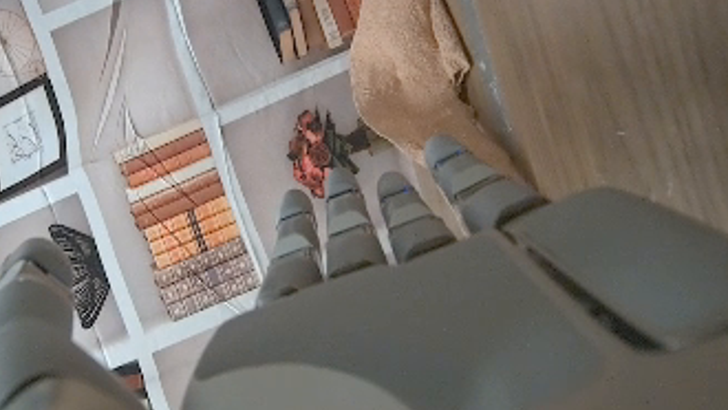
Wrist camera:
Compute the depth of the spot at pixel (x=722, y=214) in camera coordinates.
Around 157 millimetres.
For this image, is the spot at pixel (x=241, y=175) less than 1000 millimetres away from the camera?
Yes.
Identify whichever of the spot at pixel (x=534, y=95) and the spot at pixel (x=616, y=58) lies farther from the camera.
The spot at pixel (x=534, y=95).
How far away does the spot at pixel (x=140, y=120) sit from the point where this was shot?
Around 499 millimetres.
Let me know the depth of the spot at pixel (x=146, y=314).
Around 521 millimetres.
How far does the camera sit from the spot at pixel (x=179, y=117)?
Around 505 millimetres.
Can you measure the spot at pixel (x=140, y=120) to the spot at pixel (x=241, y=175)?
Around 126 millimetres.
